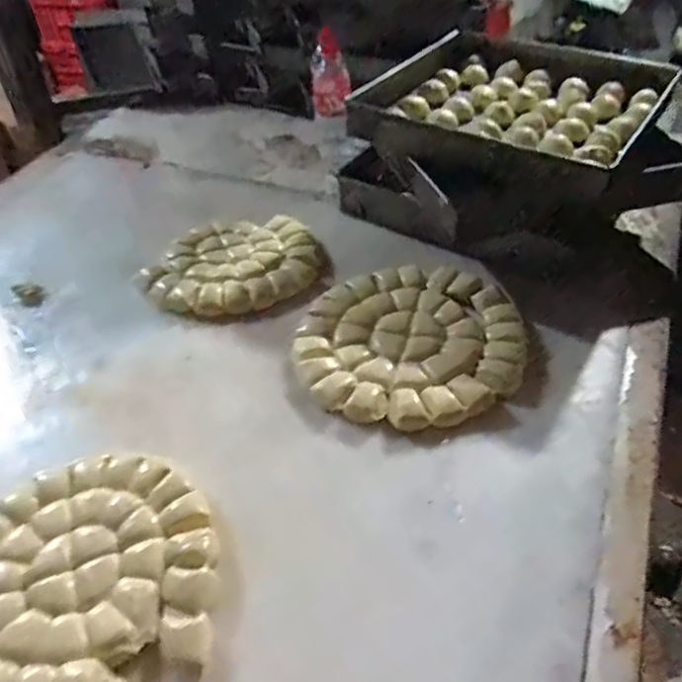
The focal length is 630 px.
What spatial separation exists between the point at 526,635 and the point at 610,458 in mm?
229

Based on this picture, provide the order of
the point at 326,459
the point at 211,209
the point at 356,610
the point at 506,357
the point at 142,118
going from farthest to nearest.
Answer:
the point at 142,118
the point at 211,209
the point at 506,357
the point at 326,459
the point at 356,610

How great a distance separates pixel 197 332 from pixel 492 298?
0.417 metres

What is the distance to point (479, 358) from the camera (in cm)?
80.5

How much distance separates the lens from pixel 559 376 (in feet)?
2.565

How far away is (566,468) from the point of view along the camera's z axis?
68.5cm

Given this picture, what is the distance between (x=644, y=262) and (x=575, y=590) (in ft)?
1.925

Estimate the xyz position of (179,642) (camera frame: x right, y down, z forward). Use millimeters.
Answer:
(-143, 267, 560)

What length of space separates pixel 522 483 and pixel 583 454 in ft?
0.265

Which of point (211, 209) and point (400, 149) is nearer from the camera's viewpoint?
point (400, 149)

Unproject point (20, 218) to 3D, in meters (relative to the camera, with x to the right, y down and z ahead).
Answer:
(-0.570, -0.217, 1.127)

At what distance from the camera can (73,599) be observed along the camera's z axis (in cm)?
58.5

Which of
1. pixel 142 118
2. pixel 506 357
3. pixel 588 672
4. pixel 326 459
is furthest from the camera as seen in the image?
pixel 142 118

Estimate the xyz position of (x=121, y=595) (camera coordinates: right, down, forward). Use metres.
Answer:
(-0.203, 0.235, 0.585)

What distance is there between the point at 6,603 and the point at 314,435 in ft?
1.131

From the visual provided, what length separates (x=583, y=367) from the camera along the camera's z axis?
805 mm

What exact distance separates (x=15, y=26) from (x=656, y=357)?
1712 mm

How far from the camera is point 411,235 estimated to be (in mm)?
1051

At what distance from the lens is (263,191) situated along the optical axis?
1.183 m

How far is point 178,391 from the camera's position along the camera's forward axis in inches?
31.81

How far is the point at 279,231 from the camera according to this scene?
3.419 feet

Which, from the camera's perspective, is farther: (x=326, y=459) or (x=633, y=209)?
(x=633, y=209)

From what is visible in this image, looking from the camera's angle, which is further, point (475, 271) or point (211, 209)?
point (211, 209)
